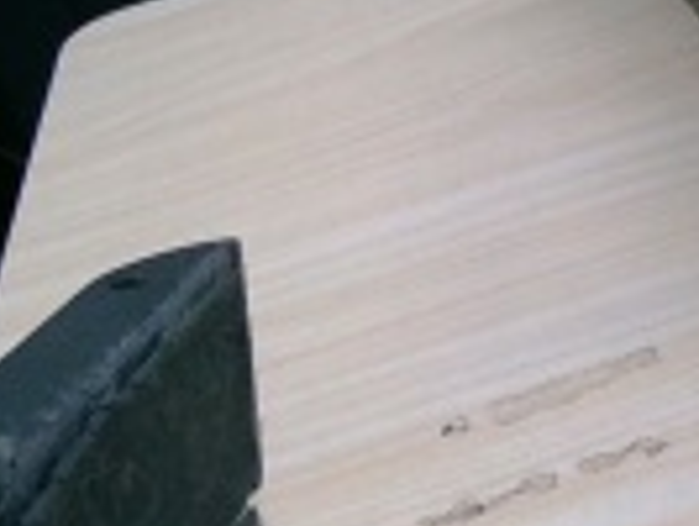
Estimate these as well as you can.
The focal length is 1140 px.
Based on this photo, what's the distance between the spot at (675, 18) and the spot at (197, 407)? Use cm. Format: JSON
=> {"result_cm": 31}
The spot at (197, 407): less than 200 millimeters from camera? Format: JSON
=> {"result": true}
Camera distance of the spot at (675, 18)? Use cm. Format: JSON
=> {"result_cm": 37}
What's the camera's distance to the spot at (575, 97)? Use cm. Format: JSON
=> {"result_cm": 35}
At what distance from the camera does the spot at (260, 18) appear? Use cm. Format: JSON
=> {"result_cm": 47}
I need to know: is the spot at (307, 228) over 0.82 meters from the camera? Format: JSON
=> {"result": false}
